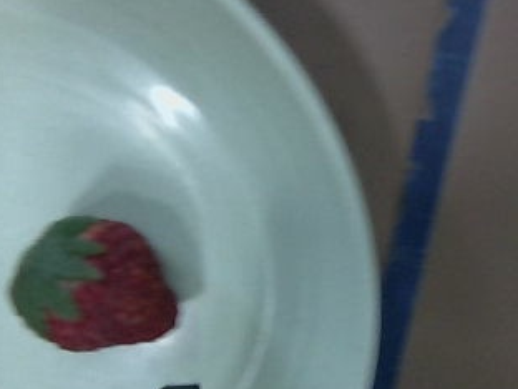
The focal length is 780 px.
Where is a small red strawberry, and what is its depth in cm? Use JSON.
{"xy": [90, 290], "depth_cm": 18.4}
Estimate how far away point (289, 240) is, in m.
0.18
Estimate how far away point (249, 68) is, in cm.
16.7
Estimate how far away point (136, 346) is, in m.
0.20
